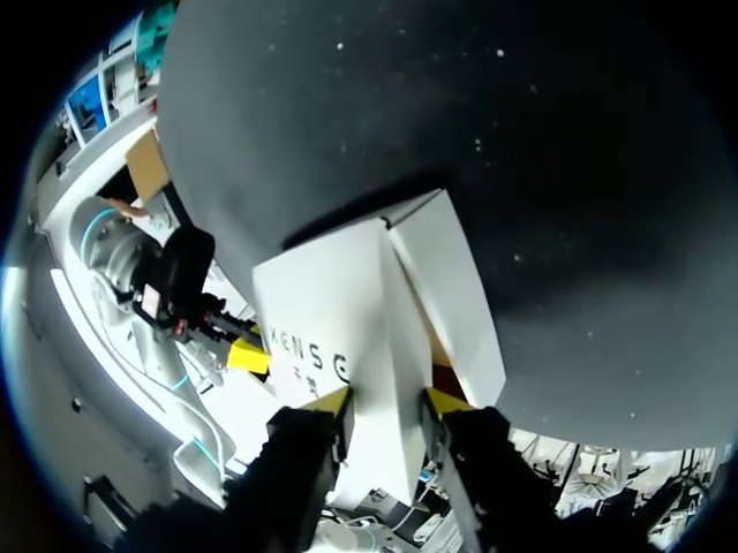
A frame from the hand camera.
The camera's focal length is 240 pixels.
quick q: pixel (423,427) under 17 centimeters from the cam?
Yes.
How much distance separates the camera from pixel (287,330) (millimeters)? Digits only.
162
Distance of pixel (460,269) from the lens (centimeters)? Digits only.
10.2
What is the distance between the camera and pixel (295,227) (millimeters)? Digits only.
188
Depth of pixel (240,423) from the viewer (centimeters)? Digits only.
263.2
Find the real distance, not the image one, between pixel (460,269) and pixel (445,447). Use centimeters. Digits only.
7.2
